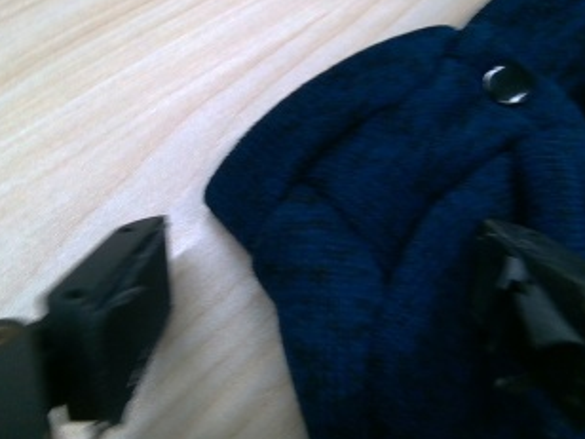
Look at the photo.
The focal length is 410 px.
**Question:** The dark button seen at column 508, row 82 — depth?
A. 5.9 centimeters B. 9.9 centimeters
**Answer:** B

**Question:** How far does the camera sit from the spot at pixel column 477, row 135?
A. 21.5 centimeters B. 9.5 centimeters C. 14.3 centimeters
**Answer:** B

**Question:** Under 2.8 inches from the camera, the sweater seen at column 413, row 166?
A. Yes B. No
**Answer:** B

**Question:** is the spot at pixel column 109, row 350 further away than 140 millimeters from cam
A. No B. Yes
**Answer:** A

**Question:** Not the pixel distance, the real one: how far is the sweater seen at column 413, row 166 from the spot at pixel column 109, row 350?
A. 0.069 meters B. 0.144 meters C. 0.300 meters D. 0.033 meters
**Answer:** A

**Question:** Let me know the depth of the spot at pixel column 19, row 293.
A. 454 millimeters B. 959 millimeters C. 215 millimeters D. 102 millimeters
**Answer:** D

